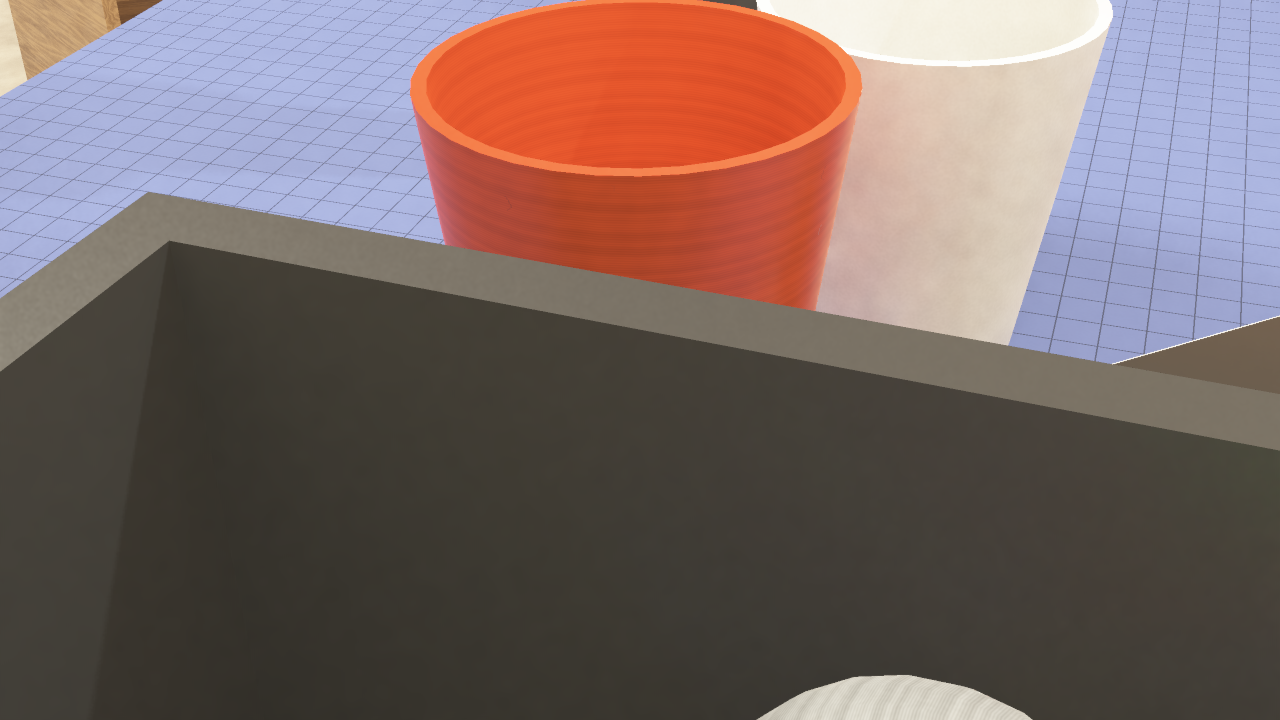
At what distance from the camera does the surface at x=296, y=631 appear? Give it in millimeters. 237 mm, roughly.
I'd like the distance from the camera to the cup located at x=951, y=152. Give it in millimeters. About 343 mm from the camera.
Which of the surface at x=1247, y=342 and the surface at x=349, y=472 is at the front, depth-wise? The nearer one is the surface at x=349, y=472.
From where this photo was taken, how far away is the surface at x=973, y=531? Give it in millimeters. The camera is 183 mm from the surface at x=973, y=531.
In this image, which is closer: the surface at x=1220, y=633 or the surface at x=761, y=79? The surface at x=1220, y=633 is closer to the camera.
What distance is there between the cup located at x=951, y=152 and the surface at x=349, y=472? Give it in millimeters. 179 mm or so.
